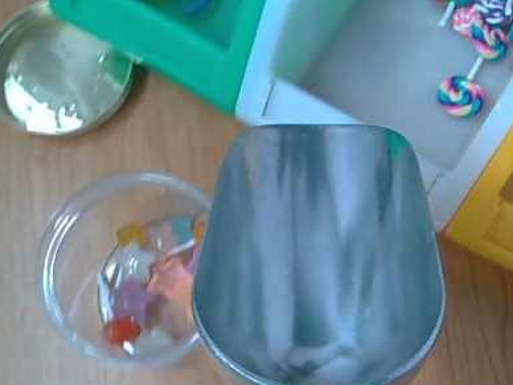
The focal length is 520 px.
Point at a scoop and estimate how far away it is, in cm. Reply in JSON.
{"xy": [319, 291], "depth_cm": 12.1}
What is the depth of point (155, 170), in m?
0.290
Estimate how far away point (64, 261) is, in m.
0.278
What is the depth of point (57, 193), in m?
0.286
